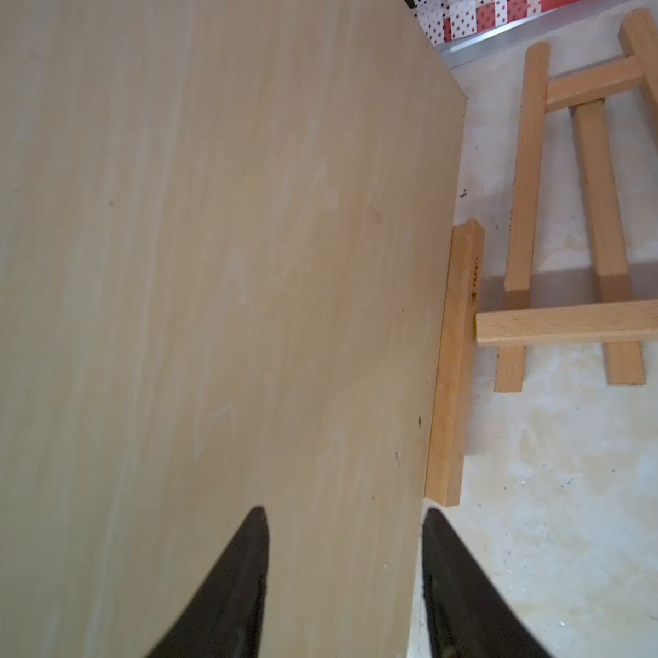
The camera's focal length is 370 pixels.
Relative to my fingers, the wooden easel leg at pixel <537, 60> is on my right.
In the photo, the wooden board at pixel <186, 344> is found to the left of the gripper.
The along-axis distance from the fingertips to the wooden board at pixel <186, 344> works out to 0.056 metres.
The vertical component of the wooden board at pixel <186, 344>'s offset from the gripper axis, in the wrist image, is 0.021 metres up.
